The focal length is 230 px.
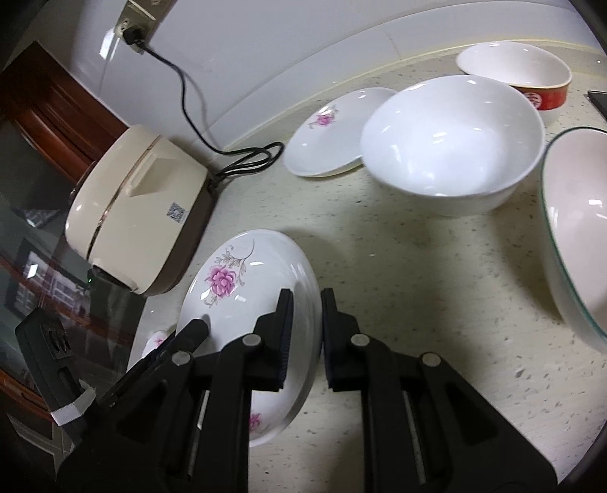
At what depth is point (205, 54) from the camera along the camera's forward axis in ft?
0.784

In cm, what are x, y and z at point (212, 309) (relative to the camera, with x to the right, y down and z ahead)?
(-7.9, 5.9, 17.7)

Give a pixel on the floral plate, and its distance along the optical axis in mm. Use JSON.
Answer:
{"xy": [243, 303], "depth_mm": 170}

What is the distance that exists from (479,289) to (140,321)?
539 millimetres

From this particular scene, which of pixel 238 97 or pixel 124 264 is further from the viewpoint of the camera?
pixel 238 97

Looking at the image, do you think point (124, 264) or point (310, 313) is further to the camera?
point (124, 264)

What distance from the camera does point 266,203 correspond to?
0.278 m

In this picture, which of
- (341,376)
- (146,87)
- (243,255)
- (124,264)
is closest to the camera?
(341,376)

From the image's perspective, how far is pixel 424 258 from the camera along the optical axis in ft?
0.426

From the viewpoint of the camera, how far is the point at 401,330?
116 mm

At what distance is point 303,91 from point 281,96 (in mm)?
36

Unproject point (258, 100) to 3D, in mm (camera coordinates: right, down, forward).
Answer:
(-74, -212, 308)

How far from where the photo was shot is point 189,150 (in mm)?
432

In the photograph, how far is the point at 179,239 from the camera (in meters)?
0.309

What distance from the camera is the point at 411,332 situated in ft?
0.369

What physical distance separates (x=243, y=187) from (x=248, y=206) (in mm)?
62

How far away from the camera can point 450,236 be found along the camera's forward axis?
125 millimetres

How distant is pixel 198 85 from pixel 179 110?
3.10 inches
